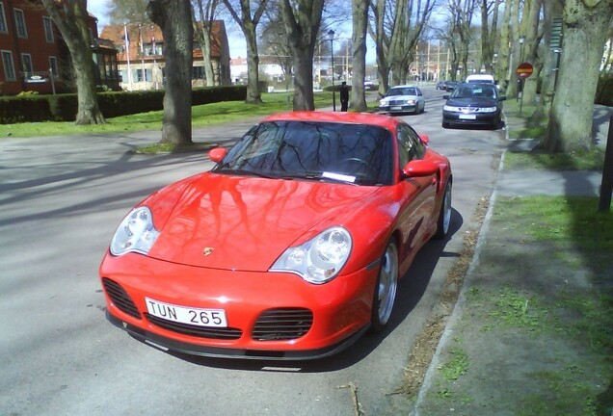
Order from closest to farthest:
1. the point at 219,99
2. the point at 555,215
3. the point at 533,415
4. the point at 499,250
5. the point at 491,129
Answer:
the point at 533,415
the point at 499,250
the point at 555,215
the point at 491,129
the point at 219,99

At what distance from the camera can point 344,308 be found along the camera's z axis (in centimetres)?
296

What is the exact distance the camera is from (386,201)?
3.70 metres

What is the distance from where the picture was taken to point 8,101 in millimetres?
22766

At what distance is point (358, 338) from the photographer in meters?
3.16

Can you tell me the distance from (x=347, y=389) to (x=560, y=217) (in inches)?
174

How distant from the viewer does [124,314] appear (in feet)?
10.5

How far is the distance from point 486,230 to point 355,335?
132 inches

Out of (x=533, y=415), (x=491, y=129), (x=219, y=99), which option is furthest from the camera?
(x=219, y=99)

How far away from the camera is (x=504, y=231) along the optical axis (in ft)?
19.2

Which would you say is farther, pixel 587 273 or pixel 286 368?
pixel 587 273

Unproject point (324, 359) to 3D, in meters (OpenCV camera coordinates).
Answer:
(0.11, 0.97, 3.29)

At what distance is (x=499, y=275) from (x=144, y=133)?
674 inches

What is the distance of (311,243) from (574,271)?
269 centimetres

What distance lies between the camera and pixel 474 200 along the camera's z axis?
313 inches

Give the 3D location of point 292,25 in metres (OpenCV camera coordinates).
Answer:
(-0.51, -6.66, 18.80)

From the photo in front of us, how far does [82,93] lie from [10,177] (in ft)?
37.9

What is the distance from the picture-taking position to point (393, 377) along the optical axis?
10.3 feet

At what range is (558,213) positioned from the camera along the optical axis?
6438mm

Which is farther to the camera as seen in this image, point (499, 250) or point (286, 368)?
point (499, 250)

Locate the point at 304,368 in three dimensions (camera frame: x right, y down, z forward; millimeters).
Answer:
(-15, 995, 3199)

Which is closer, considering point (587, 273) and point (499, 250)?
point (587, 273)

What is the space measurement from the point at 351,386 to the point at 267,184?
1.62 m
